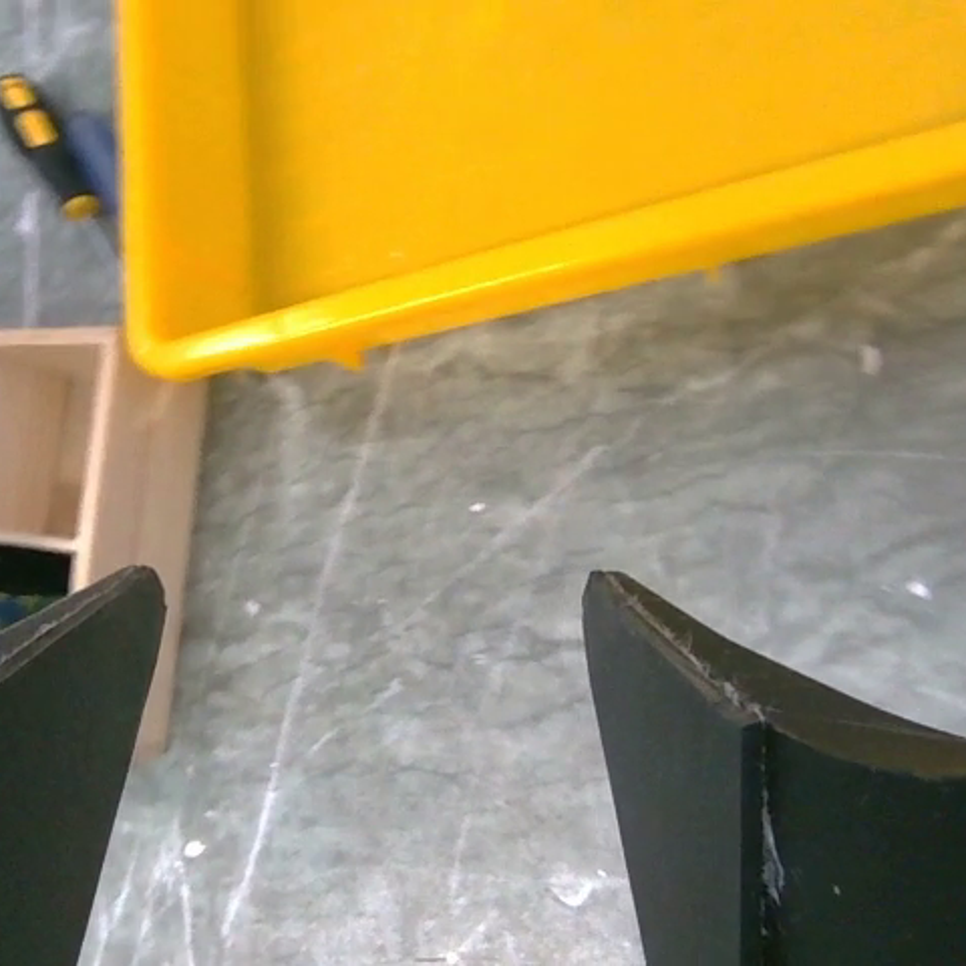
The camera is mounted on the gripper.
Input: Looking at the image, how far left or right of the fingertips is the yellow tray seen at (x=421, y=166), in centimeters? Answer in a sentence.
Output: My estimate is 1.1 cm to the right.
Input: Do I correct left or right to get aligned with the wooden organizer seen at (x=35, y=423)? Tell me briefly.
Output: Left!
Input: What is the forward (approach-axis) distance from the jaw tips to the yellow-black screwdriver, in centimeters? Tell me briefly.
Output: 30.2 cm or so.
Input: From the jaws, how far left or right is the yellow-black screwdriver, in centimeters? Tell me briefly.
Output: 16.9 cm to the left or so.
Input: Where along the depth axis is the wooden organizer, counting from the camera, in centimeters? Answer in a sentence.
Output: I'd estimate 37.2 cm.
Input: Would the gripper still be short of the yellow tray after advancing 40 cm in the direction it points? Write 1 for yes and 0 for no.
Output: 0
